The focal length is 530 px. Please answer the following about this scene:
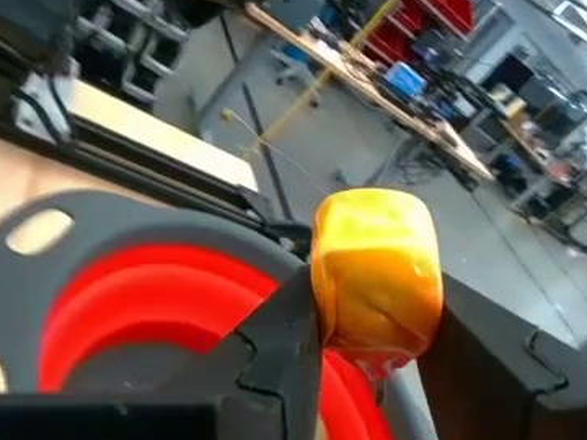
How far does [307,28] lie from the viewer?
2274 millimetres

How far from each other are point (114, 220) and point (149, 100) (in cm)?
216.3

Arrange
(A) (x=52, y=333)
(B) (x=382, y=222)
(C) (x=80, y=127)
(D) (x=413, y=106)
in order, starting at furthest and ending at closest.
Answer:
(D) (x=413, y=106)
(C) (x=80, y=127)
(A) (x=52, y=333)
(B) (x=382, y=222)

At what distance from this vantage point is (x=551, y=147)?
17.532 ft

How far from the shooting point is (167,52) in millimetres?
2166

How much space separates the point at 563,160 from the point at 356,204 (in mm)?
5994

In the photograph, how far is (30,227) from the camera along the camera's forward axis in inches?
8.09

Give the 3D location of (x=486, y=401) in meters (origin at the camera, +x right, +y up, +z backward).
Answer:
(0.025, -0.023, -0.068)

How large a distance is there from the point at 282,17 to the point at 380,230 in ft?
7.111

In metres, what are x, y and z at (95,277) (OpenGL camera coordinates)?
(-0.083, -0.024, -0.226)

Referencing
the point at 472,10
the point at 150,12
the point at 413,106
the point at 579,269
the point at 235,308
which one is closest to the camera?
the point at 235,308

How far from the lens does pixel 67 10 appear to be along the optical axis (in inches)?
18.80

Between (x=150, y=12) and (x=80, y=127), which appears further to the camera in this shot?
(x=150, y=12)

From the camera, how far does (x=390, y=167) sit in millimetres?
3058

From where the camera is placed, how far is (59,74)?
0.612m

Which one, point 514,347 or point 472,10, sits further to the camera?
point 472,10

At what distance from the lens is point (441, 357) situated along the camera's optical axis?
0.084 metres

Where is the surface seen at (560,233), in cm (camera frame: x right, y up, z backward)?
(283.2, -14.5, -547.0)

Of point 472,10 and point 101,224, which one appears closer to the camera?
point 101,224

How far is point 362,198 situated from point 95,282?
6.61 inches

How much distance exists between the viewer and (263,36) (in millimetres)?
2468

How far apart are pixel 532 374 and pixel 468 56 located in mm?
5677

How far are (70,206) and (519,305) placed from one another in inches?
177.93
